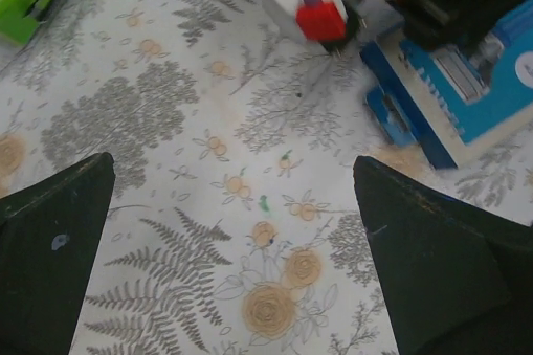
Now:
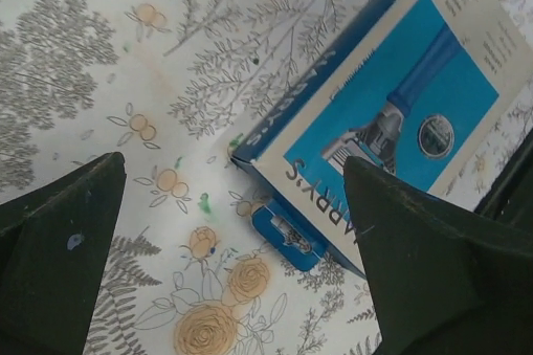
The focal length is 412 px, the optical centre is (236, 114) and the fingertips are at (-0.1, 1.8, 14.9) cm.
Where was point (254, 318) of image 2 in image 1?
[309, 303]
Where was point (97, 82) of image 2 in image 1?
[185, 115]
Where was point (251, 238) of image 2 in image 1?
[303, 233]
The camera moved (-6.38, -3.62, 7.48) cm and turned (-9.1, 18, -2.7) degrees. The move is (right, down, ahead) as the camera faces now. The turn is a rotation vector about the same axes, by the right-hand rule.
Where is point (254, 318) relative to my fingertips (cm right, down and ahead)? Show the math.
Same point in image 1: (309, 303)
Lens distortion: small
Corrected for the turn = (309, 303) rotated by (9.1, -18, 2.7) degrees = (171, 228)
Parallax in y = 228 − 318 = -90 px
Pixels from centre = 228 − 114 = 114 px
Depth = (focal length × move down − pixels from centre × move ahead) ÷ parallax = (412 × (-3.62) − 114 × 7.48) ÷ (-90) = (-1491.44 − 852.72) ÷ (-90) = -2344.16 ÷ (-90) = 26.0 cm
Right of the camera = (x − centre x) × depth ÷ focal length = (254 − 236) × 26.0 ÷ 412 = 1.1 cm
Down from the camera = (y − centre y) × depth ÷ focal length = (318 − 114) × 26.0 ÷ 412 = 12.9 cm
Offset = (right, down, depth) − fingertips = (1.1, 12.9, 26.0) − (-0.1, 1.8, 14.9) = (1.2, 11.1, 11.1) cm
Would closing now pinch that exact spot? no
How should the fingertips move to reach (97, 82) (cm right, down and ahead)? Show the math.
Same point in image 1: (185, 115)
Lens distortion: small
Corrected for the turn = (185, 115) rotated by (9.1, -18, 2.7) degrees = (43, 39)
Parallax in x = 43 − 97 = -54 px
Pixels from centre = 43 − 236 = -193 px
Depth = (focal length × move right − pixels from centre × move ahead) ÷ parallax = (412 × (-6.38) − (-193) × 7.48) ÷ (-54) = (-2628.56 − (-1443.64)) ÷ (-54) = -1184.92 ÷ (-54) = 21.9 cm
Right of the camera = (x − centre x) × depth ÷ focal length = (97 − 236) × 21.9 ÷ 412 = -7.4 cm
Down from the camera = (y − centre y) × depth ÷ focal length = (82 − 114) × 21.9 ÷ 412 = -1.7 cm
Offset = (right, down, depth) − fingertips = (-7.4, -1.7, 21.9) − (-0.1, 1.8, 14.9) = (-7.3, -3.5, 7.0) cm
Would closing now pinch that exact spot? no
